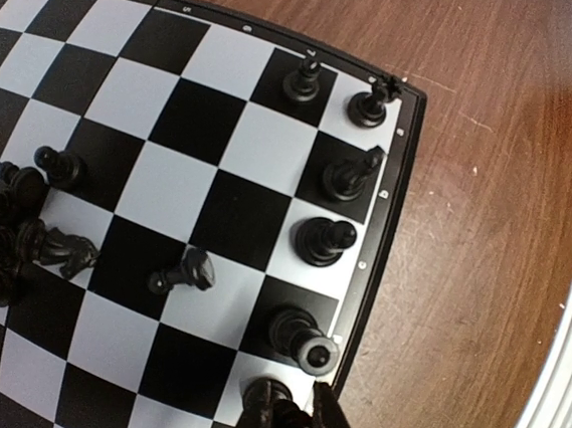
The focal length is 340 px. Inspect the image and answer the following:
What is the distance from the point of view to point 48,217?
0.372ft

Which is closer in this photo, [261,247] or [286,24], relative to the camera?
[261,247]

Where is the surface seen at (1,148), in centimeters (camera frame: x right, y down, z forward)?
(-12.6, -3.0, 11.2)

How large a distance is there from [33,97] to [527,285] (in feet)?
0.930

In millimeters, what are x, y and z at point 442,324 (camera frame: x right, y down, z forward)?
(80, 56, 154)

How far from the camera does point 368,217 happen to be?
5.41 inches

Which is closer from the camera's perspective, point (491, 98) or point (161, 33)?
point (161, 33)

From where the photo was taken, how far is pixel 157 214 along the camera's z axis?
12.2 cm

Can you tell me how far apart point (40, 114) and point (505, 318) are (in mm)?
261

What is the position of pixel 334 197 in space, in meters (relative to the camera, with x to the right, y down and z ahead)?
(0.019, -0.006, 0.131)

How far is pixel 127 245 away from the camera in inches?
4.65

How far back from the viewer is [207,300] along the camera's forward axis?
0.121 m

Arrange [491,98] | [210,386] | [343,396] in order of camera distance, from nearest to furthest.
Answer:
1. [210,386]
2. [343,396]
3. [491,98]

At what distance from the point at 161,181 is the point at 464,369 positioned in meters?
0.177

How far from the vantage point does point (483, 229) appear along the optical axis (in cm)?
16.7

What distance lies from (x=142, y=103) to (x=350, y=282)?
0.112m

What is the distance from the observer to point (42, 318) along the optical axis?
0.351 ft

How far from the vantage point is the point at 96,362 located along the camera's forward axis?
109 mm

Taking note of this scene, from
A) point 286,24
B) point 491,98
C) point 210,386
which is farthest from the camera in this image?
point 491,98

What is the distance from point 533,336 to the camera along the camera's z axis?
16.5cm

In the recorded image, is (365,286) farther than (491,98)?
No

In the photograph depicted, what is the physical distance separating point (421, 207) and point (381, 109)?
2.23 inches
